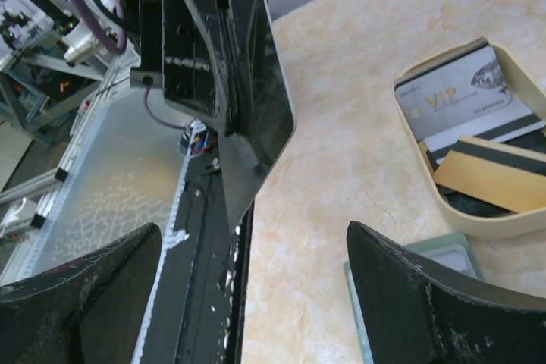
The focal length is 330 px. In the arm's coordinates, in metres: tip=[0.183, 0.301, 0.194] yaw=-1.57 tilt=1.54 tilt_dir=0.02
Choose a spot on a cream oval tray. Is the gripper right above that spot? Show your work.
Cream oval tray: pixel (517, 225)
Going straight down, the gripper lands at: (362, 326)
Error right in the picture ~ 0.127 m
Error up in the picture ~ 0.040 m
Picture right, in the arm's axes = (cos(yaw), sin(yaw)) = (cos(-1.57), sin(-1.57)) = (0.001, -1.000)
Picture up, in the arm's axes = (-sin(yaw), cos(yaw)) = (1.000, 0.001)
Move = error right * picture right + error up * picture up = 0.127 * (0.001, -1.000) + 0.040 * (1.000, 0.001) = (0.040, -0.127) m
Target = tip + move = (0.183, 0.301) + (0.040, -0.127) = (0.223, 0.174) m
Distance to move = sqrt(0.040**2 + (-0.127)**2) = 0.133 m
Lined up (within 0.02 m)? 0.133 >= 0.02, so no
